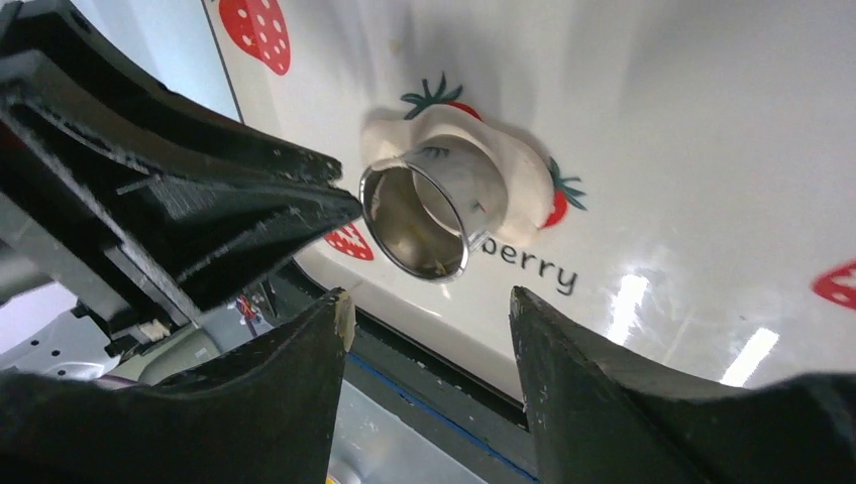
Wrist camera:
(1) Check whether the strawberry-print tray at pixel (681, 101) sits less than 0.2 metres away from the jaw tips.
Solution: yes
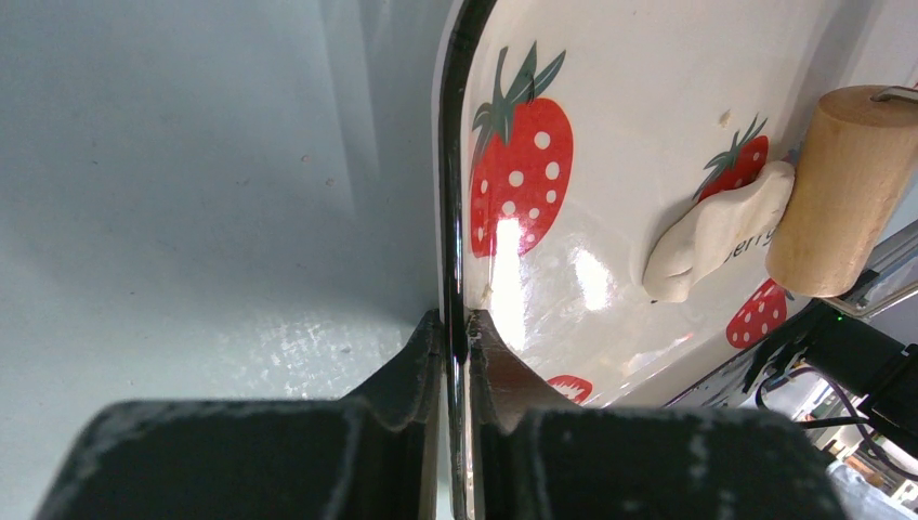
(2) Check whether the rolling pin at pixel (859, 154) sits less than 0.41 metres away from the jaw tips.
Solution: yes
